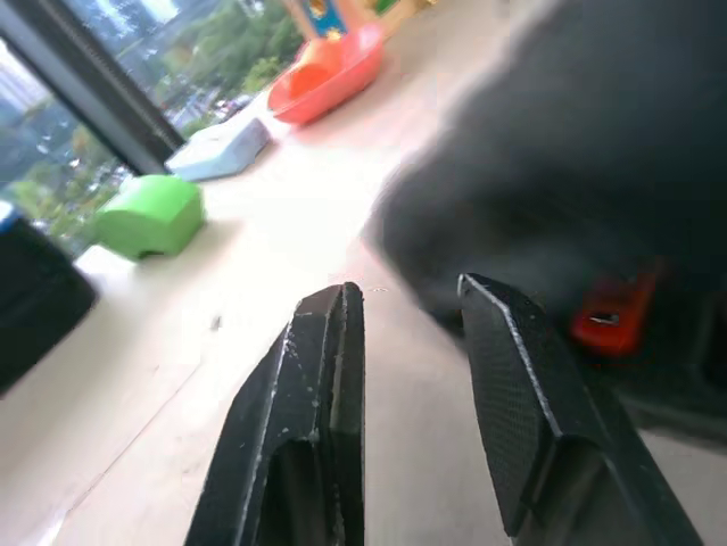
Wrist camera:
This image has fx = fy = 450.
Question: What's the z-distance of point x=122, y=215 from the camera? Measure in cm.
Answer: 36.3 cm.

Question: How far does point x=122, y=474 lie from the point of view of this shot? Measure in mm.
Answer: That's 199 mm.

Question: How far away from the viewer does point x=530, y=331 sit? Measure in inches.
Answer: It's about 2.8 in away.

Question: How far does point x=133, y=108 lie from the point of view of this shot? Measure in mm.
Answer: It's 630 mm away.

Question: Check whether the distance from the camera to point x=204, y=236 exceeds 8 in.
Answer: yes

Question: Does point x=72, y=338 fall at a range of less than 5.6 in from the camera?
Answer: no

